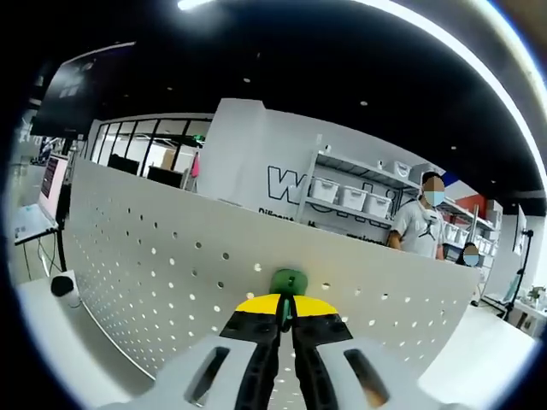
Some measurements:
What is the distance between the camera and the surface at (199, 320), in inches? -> 5.2 inches
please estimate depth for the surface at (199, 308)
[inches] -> 5.1 inches
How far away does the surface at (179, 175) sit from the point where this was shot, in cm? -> 274.0 centimeters
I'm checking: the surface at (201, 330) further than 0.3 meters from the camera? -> nope
